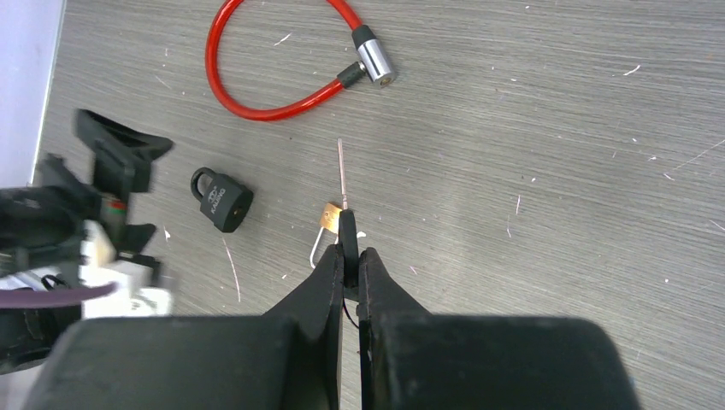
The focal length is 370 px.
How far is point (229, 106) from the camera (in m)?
0.439
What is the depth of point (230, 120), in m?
0.450
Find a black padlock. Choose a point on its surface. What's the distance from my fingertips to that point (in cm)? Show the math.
Where the fingertips would meet: pixel (350, 254), depth ~ 14.9 cm
Black padlock: pixel (227, 196), depth ~ 41.9 cm
Forward = object depth - fingertip depth = 41.9 - 14.9 = 27.0 cm
Right of the fingertips ~ -14.5 cm
Down from the fingertips ~ -3.3 cm
Total distance = sqrt(forward**2 + right**2 + down**2) = sqrt(27.0**2 + (-14.5)**2 + (-3.3)**2) = 30.8 cm
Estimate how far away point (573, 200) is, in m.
0.311
